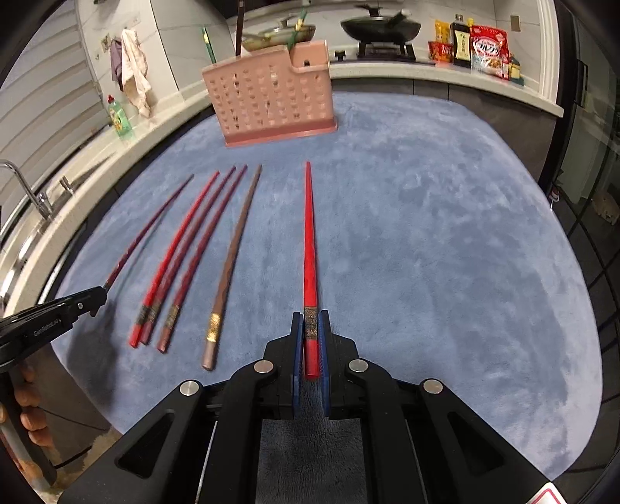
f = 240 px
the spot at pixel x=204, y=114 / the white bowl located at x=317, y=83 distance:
Can't see any white bowl
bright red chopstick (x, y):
x=310, y=248
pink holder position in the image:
x=271, y=103
